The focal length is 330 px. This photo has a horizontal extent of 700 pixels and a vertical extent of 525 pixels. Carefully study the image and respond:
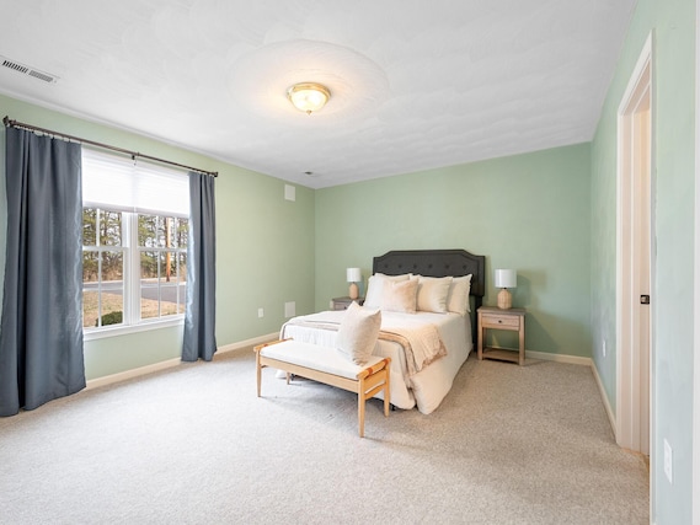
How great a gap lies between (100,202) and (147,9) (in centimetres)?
205

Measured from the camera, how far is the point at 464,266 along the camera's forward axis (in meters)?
4.40

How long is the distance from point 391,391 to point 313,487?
3.44 ft

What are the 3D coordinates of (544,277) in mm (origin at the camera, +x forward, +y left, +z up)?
(4016, -2281, -174)

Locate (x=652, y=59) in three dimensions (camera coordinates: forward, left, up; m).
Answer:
(1.47, -1.28, 0.86)

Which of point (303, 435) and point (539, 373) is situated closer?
point (303, 435)

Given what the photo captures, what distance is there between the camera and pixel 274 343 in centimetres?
300

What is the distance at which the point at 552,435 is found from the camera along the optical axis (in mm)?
2275

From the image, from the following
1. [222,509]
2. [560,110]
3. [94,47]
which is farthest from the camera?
[560,110]

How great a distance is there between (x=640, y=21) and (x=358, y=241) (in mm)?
3931

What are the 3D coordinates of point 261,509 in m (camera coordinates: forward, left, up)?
(1.57, 0.43, -1.18)

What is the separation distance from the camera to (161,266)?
3.63 meters

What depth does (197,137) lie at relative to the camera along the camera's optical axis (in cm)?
344

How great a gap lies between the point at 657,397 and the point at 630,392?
908 millimetres

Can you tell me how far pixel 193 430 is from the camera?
7.45 ft

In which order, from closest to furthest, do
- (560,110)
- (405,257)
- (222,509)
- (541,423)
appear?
(222,509)
(541,423)
(560,110)
(405,257)

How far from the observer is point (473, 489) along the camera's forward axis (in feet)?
5.69

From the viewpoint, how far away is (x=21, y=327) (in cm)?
250

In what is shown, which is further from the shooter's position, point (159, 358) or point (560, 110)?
point (159, 358)

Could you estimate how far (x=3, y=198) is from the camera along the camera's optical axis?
246cm

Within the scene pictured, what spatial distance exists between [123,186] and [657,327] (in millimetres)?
4105

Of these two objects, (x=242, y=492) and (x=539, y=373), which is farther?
(x=539, y=373)

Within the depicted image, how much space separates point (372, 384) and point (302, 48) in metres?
2.27
